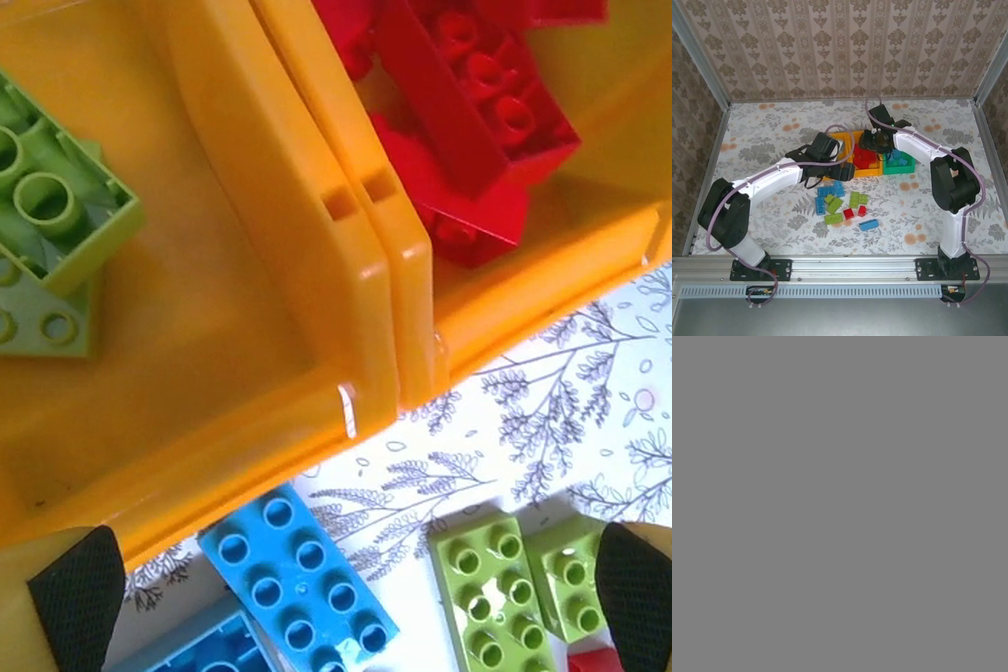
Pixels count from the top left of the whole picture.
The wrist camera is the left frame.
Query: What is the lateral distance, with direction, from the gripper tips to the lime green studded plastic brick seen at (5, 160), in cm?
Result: left 8.7 cm
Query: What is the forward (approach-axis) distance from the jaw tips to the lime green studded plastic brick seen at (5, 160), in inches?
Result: roughly 2.9 in
